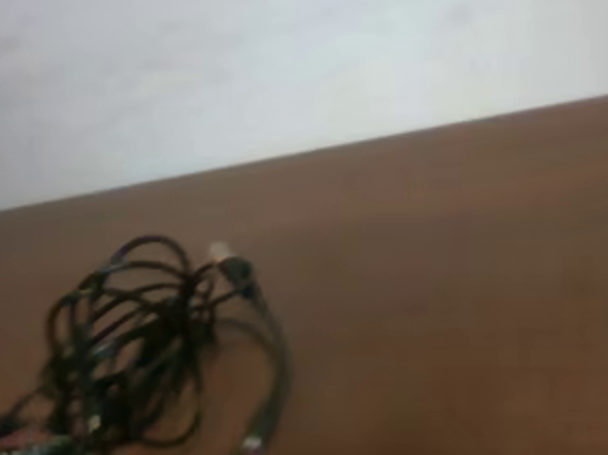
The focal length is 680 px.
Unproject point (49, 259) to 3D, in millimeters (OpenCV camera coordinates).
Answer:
(-232, 30, 681)

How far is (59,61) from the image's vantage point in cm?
72.8

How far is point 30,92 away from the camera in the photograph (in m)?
0.762

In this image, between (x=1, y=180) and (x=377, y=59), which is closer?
(x=377, y=59)

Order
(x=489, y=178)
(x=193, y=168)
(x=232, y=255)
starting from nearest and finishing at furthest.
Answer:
(x=489, y=178) < (x=232, y=255) < (x=193, y=168)

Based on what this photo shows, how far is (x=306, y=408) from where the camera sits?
372 millimetres

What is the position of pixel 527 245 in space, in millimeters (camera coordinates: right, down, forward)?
(145, 12, 422)

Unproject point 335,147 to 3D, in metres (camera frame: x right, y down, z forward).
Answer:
(0.033, -0.079, 0.675)

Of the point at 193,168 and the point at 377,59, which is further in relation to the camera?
the point at 193,168

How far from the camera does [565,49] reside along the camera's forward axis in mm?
557

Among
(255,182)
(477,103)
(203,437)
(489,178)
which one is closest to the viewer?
(203,437)

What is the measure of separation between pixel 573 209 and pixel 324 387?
204 mm

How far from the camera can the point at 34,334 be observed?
559 millimetres

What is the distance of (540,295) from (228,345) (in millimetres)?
199

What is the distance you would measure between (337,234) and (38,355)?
232 millimetres

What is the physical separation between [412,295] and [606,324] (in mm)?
124

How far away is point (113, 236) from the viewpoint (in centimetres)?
67.1

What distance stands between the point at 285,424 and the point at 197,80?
1.372 feet

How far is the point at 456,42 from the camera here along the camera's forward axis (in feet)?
1.921

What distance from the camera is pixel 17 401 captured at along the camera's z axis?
0.485 m

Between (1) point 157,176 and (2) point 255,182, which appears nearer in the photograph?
(2) point 255,182

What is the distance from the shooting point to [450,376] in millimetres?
350
